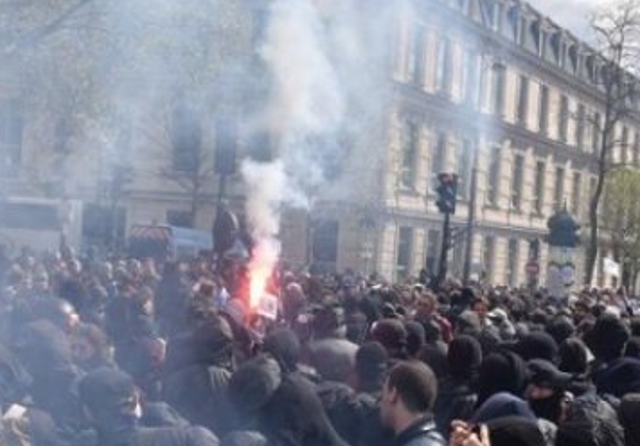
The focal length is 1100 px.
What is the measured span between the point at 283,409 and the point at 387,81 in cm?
2917

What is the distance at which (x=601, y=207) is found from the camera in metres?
51.7

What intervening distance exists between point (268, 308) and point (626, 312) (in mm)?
6276

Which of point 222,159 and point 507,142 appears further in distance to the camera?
point 507,142

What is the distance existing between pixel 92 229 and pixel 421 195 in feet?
37.6

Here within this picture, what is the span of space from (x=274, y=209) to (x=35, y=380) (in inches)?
576

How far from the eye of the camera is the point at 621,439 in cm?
397

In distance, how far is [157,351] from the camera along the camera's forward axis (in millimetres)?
8131

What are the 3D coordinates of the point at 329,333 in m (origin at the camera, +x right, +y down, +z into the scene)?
(0.07, 0.83, 8.27)

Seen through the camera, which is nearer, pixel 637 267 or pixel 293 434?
pixel 293 434

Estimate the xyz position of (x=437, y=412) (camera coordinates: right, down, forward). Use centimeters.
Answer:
(68, 109, 634)

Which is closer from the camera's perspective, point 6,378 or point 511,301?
point 6,378

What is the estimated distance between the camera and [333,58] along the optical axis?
23331 mm

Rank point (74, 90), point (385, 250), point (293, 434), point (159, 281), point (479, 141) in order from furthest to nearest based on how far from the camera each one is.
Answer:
point (479, 141), point (385, 250), point (74, 90), point (159, 281), point (293, 434)

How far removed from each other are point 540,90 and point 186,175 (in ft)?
78.3

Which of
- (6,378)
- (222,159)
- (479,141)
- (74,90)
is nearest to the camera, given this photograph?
(6,378)

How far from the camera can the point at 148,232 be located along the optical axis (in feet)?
80.6

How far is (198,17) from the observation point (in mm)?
17176

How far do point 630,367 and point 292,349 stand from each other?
7.01ft

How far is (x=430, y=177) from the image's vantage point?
39.7 m

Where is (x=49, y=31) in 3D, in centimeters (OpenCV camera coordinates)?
(-423, -299, 1719)

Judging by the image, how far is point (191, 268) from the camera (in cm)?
1492

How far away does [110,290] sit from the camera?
42.5ft
